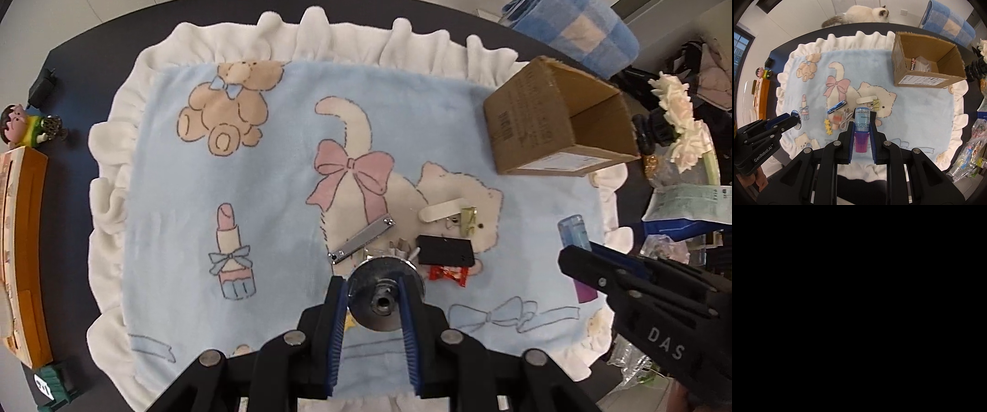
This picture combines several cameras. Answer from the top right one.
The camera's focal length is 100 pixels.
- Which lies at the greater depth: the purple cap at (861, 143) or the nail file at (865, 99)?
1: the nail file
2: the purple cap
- 1
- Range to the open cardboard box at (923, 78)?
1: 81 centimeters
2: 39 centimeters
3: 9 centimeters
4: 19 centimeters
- 4
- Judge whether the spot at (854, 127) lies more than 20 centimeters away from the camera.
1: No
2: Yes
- 1
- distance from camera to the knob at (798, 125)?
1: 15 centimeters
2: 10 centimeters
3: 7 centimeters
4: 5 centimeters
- 1
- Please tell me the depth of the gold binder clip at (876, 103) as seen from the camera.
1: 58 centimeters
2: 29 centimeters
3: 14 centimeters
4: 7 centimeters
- 2
